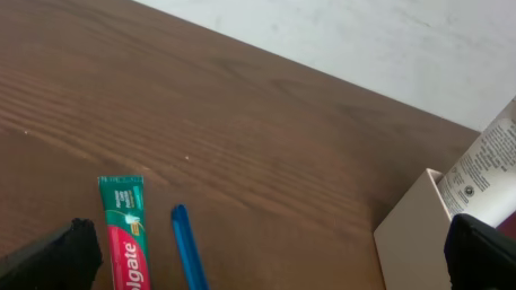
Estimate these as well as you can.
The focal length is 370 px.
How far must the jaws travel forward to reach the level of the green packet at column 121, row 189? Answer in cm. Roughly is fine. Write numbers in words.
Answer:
sixteen centimetres
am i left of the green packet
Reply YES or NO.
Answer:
NO
